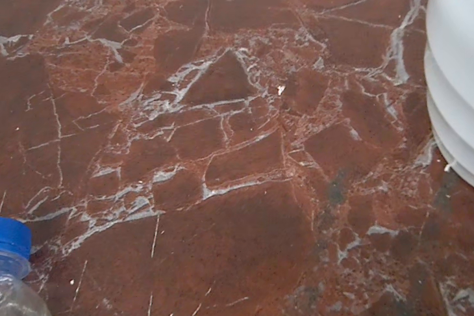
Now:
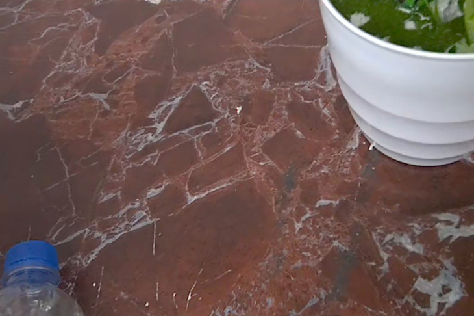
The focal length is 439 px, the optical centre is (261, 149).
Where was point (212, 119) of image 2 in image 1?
[245, 97]
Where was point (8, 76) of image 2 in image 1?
[8, 2]
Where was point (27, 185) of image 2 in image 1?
[10, 139]
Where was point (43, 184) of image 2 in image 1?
[28, 142]
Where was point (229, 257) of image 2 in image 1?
[247, 280]
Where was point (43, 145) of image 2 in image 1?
[36, 93]
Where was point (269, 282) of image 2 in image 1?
out of view
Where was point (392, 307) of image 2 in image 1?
out of view
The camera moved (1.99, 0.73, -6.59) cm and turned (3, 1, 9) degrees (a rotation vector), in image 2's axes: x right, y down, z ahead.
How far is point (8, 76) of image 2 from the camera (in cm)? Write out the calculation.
Match in image 1: (8, 2)
Lens distortion: small, but non-square pixels can throw off triangulation
Depth by eye ≈ 40.3 cm
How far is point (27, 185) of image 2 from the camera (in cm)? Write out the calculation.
Match in image 1: (10, 139)
Lens distortion: small
Corrected for the turn = (10, 139) rotated by (-3, -1, -9) degrees = (2, 202)
Shift in x = 2 - 27 = -25 px
Pixels from centre = 2 - 261 = -259 px
Depth = (focal length · move right - pixels from centre · move ahead) / shift = (439 · 1.99 - (-259) · (-6.59)) / (-25) = (873.61 - 1706.81) / (-25) = -833.2 / (-25) = 33.3 cm
